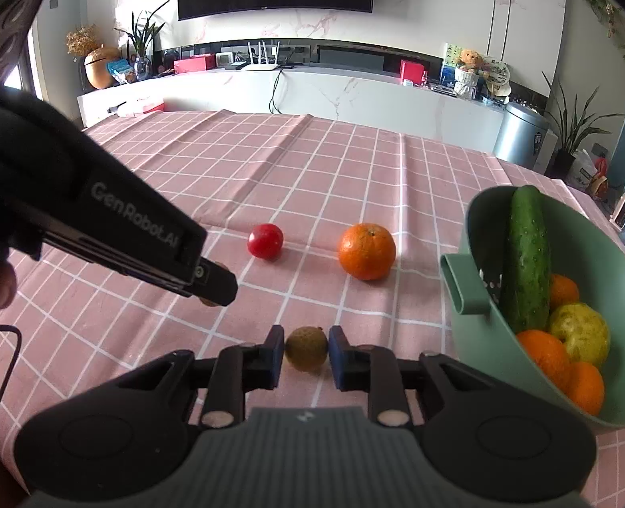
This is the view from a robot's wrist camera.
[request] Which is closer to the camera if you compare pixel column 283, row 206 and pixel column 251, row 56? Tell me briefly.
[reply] I'd say pixel column 283, row 206.
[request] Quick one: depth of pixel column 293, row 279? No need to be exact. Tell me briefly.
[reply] Pixel column 293, row 279 sits about 222mm away.
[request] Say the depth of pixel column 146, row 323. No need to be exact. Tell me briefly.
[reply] Somewhere near 184mm.
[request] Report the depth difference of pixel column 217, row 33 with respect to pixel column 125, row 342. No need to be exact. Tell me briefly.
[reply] Looks like 1305mm.
